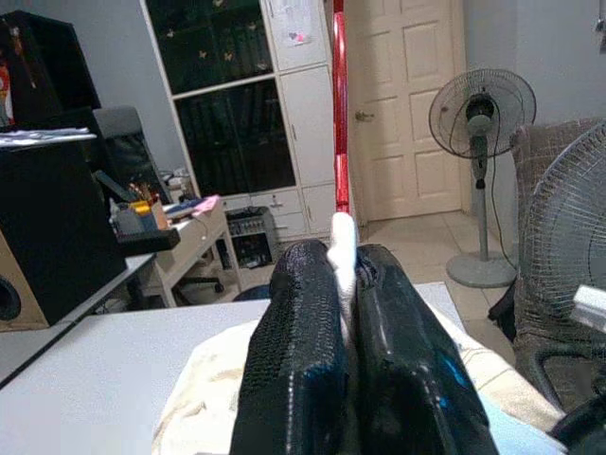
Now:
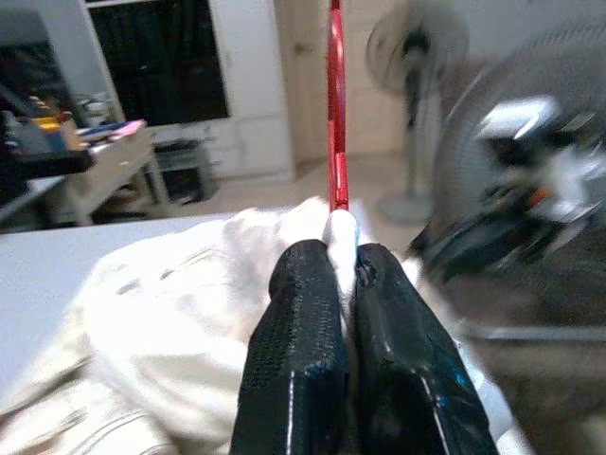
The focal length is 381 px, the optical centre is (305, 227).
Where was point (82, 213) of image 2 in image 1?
[167, 287]
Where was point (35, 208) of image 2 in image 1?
[129, 284]
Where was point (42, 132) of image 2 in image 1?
[137, 214]
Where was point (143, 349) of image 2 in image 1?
out of view
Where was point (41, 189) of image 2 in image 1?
[134, 267]
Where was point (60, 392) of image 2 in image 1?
out of view
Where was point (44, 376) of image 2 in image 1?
out of view
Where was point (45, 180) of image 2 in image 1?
[138, 258]
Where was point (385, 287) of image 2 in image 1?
on the gripper
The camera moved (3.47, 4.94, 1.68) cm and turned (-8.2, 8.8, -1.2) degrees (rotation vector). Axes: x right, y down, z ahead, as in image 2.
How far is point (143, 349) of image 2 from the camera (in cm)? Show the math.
In image 1: out of view, so can't triangulate
Estimated depth ≈ 26.1 cm
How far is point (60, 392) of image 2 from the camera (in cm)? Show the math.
In image 1: out of view, so can't triangulate
Estimated depth ≈ 26.7 cm
